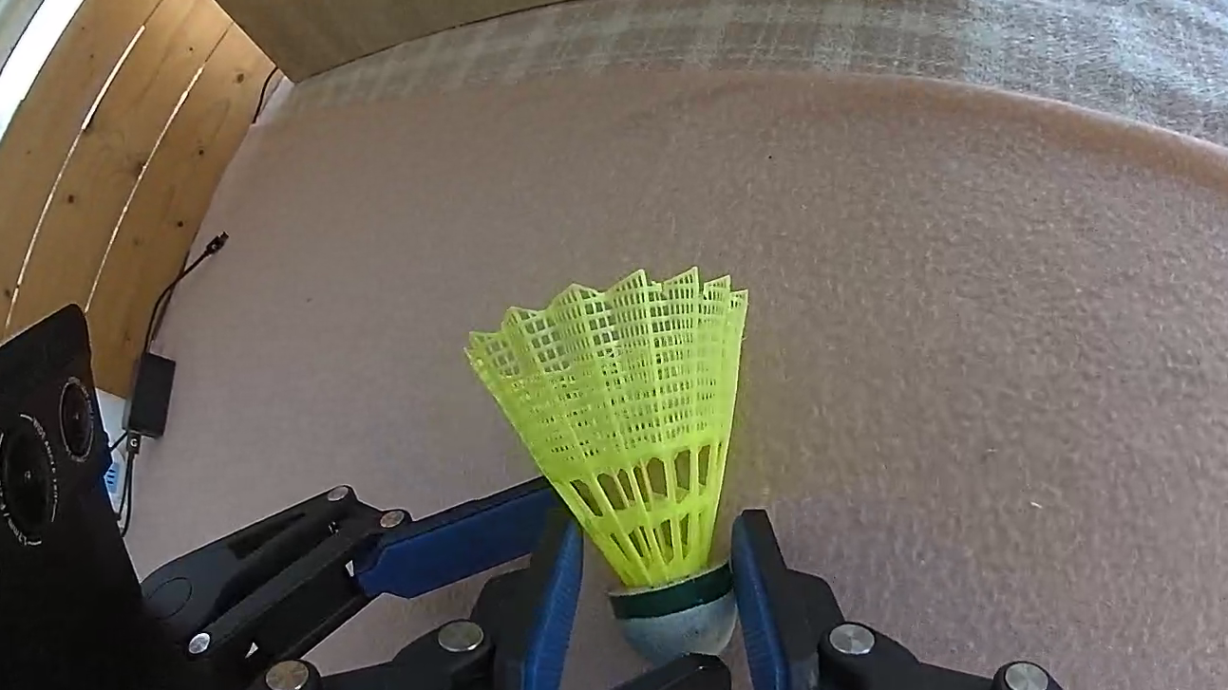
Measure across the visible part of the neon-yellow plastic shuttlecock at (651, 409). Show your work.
True span ≈ 4.4 cm
Edge pixels: (548, 478), (739, 353)
Span in pixels = √((739 - 548)² + (478 - 353)²) = 228 px
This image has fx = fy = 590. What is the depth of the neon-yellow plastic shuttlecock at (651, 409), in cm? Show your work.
Distance from the camera = focal length × true span / span in pixels = 590 × 4.4 / 228 = 11.4 cm
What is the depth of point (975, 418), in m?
0.113
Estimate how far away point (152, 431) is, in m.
0.355
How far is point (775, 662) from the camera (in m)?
0.073
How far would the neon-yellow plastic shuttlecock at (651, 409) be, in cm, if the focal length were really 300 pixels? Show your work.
Distance from the camera = focal length × true span / span in pixels = 300 × 4.4 / 228 = 5.8 cm
